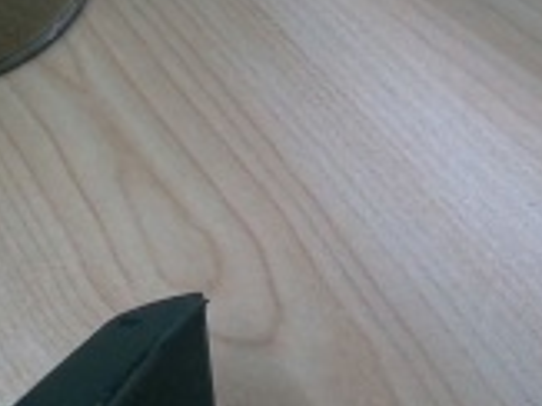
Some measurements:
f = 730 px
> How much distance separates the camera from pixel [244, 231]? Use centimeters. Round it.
12 cm
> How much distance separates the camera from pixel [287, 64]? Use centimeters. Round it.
14 cm
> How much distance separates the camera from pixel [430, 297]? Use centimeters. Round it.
11 cm
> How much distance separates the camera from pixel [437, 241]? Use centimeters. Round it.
11 cm
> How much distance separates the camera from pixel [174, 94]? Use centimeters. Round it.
14 cm
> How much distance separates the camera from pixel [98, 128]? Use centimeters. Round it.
14 cm
